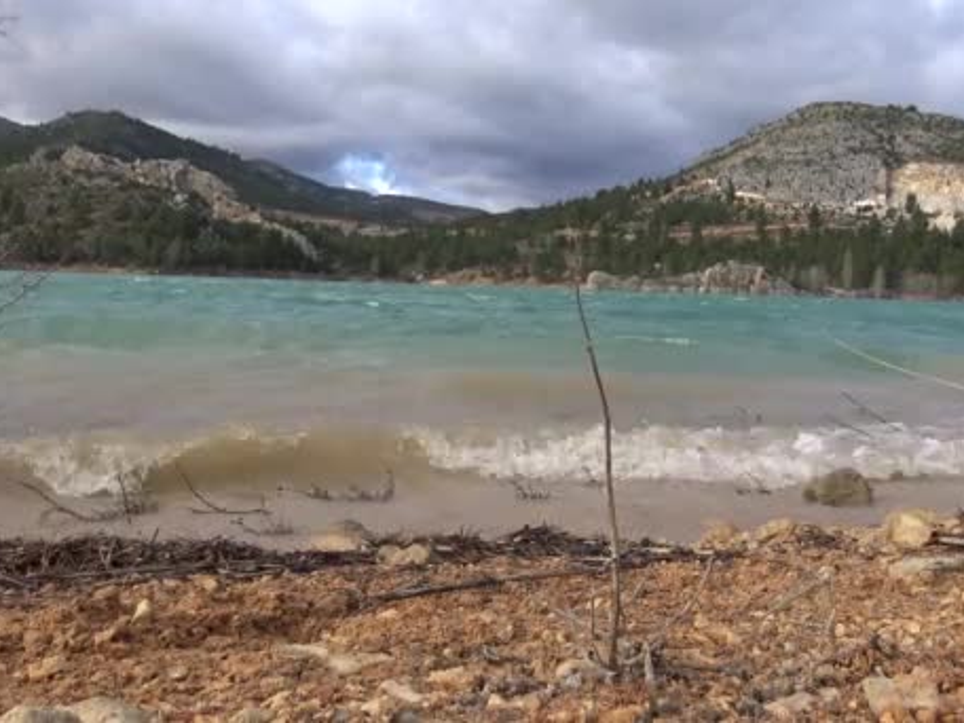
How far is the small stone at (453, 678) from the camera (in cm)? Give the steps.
Edge pixels: (425, 679), (481, 679)
Real size ≈ 15.9 cm
Apparent size = 481 - 425 = 56 px
Focal length ≈ 1030 px
Distance = focal length * real size / apparent size = 1030 * 15.9 / 56 = 292.4 cm
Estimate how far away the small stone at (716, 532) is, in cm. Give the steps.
Edge pixels: (699, 535), (741, 535)
Real size ≈ 25.6 cm
Apparent size = 741 - 699 = 42 px
Distance = focal length * real size / apparent size = 1030 * 25.6 / 42 = 627.8 cm
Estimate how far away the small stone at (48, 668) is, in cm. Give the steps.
Edge pixels: (26, 677), (66, 659)
Real size ≈ 13.4 cm
Apparent size = sqrt((66 - 26)^2 + (677 - 659)^2) = 44 px
Distance = focal length * real size / apparent size = 1030 * 13.4 / 44 = 313.7 cm
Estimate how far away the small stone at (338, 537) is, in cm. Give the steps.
Edge pixels: (311, 538), (374, 538)
Real size ≈ 37.9 cm
Apparent size = 374 - 311 = 63 px
Distance = focal length * real size / apparent size = 1030 * 37.9 / 63 = 619.6 cm
